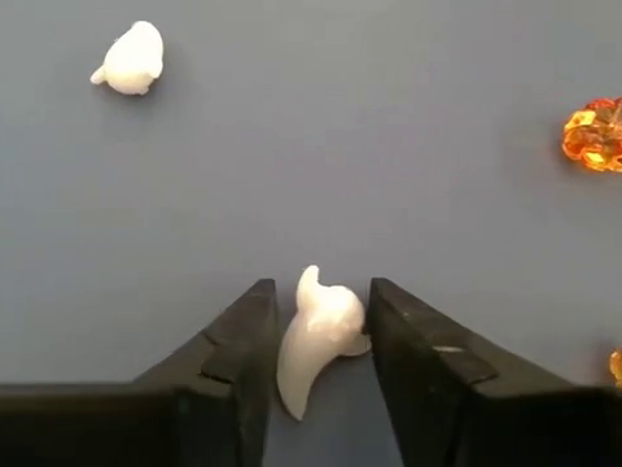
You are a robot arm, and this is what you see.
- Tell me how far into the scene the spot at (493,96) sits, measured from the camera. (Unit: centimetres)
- 13.9 cm
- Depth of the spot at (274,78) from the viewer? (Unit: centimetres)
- 13.4 cm
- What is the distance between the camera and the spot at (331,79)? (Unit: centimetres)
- 13.6 cm
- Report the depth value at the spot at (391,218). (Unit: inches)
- 4.8 in
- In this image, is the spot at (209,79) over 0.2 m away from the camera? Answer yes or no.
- no
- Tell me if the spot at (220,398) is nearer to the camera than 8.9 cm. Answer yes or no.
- yes
